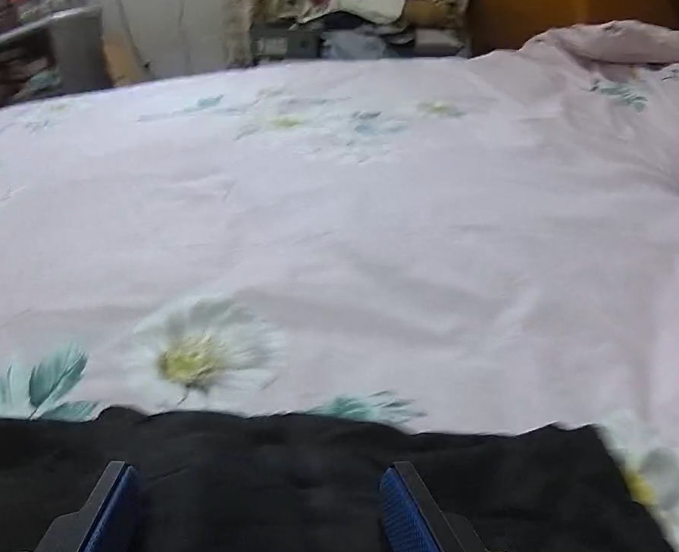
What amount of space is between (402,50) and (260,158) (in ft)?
3.488

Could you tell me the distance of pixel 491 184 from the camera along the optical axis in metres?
0.444

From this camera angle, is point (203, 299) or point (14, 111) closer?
point (203, 299)

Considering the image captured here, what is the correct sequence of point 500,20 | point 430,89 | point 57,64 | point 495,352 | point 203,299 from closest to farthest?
point 495,352 → point 203,299 → point 430,89 → point 57,64 → point 500,20

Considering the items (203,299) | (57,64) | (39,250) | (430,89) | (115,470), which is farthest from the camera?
(57,64)

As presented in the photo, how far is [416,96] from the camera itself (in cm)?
71.0

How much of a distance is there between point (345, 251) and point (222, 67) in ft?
5.233

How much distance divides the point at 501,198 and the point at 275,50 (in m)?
1.254

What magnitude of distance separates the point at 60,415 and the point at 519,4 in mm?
1588

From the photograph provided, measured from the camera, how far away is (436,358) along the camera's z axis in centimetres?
27.3

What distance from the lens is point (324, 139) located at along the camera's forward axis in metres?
0.550

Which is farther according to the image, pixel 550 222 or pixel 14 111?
pixel 14 111

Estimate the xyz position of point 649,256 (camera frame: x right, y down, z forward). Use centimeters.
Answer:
(28.9, -3.1, 36.3)

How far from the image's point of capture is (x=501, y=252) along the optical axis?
351 mm

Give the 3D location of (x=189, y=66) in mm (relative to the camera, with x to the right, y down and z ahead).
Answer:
(-552, -861, 1664)

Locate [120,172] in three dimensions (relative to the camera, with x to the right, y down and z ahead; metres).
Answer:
(-0.248, -0.129, 0.492)

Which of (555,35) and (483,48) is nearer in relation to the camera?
(555,35)

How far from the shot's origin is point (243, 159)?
50.8 cm

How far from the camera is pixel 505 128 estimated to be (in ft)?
1.915

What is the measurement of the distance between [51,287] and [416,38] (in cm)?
138.5

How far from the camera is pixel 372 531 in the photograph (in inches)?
4.20

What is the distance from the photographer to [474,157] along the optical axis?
50.2 cm

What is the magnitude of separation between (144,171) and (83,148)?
0.584 feet
